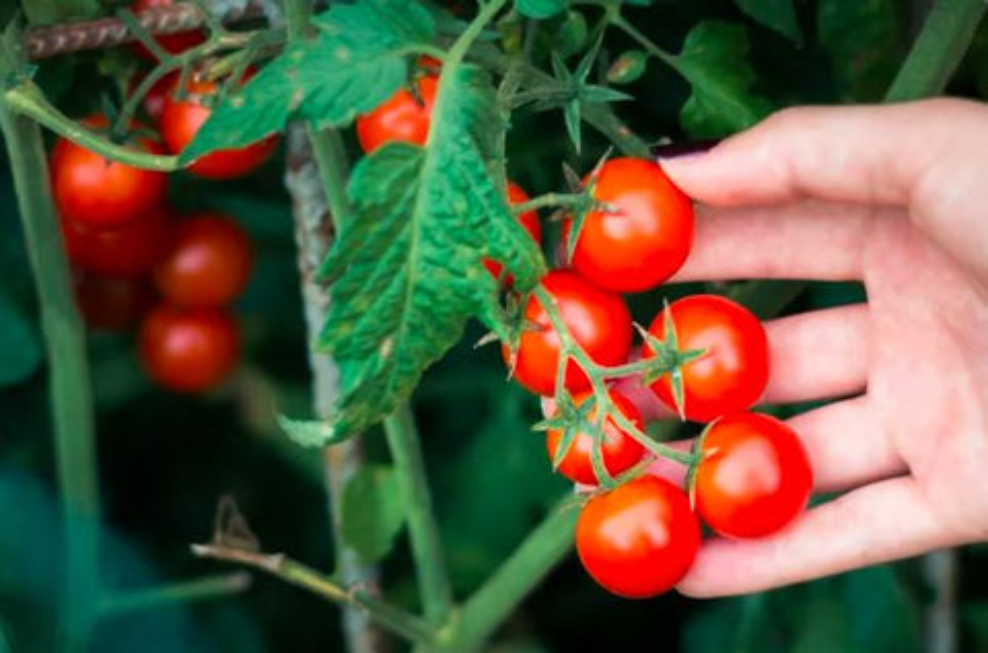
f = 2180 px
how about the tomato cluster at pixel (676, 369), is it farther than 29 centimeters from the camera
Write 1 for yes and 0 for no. 1
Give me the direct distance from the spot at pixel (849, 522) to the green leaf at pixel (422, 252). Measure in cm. Best guess: 14.8 centimeters.
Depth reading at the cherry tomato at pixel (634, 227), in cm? Maybe 45.4 centimeters.
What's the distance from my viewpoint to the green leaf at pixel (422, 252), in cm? That's 41.8 centimeters.
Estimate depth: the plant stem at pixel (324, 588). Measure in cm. About 51.8 centimeters.
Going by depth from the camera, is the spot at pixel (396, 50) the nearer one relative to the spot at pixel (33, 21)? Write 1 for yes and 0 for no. 1
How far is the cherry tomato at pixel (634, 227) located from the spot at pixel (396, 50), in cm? Roughly 6.7 centimeters.
